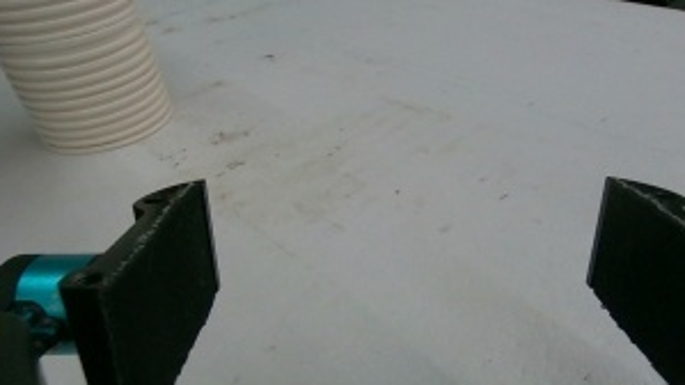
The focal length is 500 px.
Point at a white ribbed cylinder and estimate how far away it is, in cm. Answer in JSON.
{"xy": [74, 53], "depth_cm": 23.3}
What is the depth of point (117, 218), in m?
0.214
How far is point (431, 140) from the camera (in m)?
0.244
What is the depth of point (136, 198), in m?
0.225
